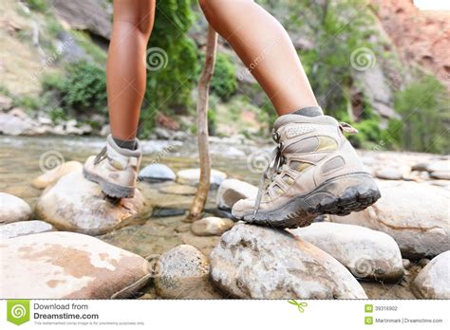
**Question:** Give me the range from the camera to pixel [274, 243]. Answer in centimeters. No need to be exact.
**Answer:** around 77 centimetres

**Question:** What distance is the river rock at [278, 266] from the camera at? Answer in centimeters. No need to be exact.
**Answer:** around 74 centimetres

**Question:** Please tell me the depth of the muddy hiking boot at [309, 175] as seen from the camera. Answer in centimeters. No need to be exact.
**Answer:** around 73 centimetres

**Question:** what is distance of the wooden hiking stick at [204, 126] to the camera
Answer in centimeters. No need to be exact.
**Answer:** around 125 centimetres

**Question:** Which has the lower depth value, pixel [224, 284] or pixel [65, 187]?
**Answer:** pixel [224, 284]

**Question:** Please tell me the depth of pixel [302, 277] as seen from the camera. Answer in centimeters. No need to be exact.
**Answer:** around 73 centimetres

**Question:** What depth does the camera see the boot sole at [322, 201] at? Answer in centimeters. No need to be exact.
**Answer:** around 70 centimetres

**Question:** Give an estimate of the distance between the river rock at [278, 266] and the boot sole at [322, 201]. Answer in centimeters. No need to be exact.
**Answer:** around 15 centimetres

